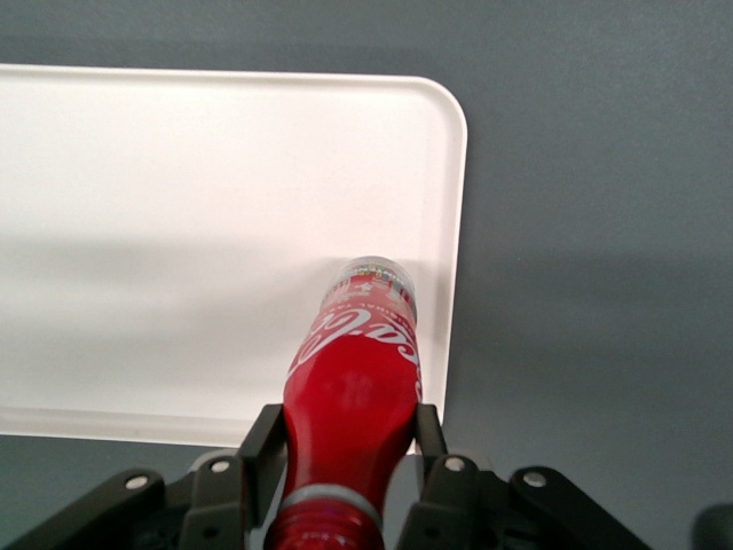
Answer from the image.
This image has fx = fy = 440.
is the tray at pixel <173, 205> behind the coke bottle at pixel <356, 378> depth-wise yes
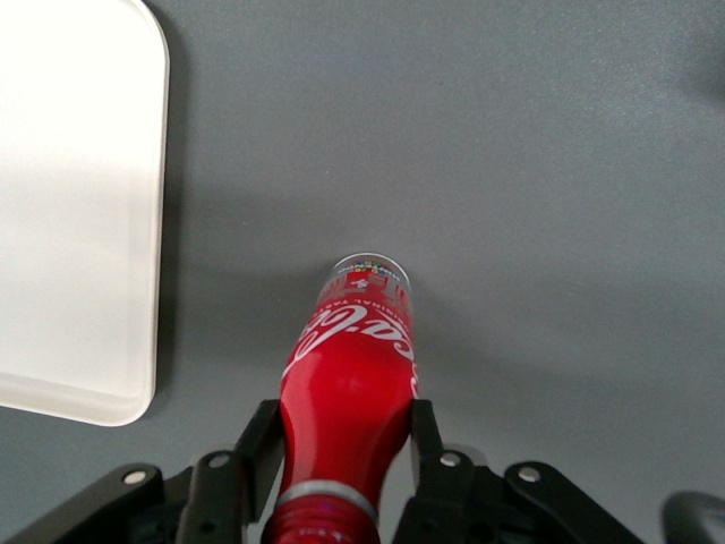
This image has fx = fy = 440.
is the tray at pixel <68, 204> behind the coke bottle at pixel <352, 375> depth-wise yes
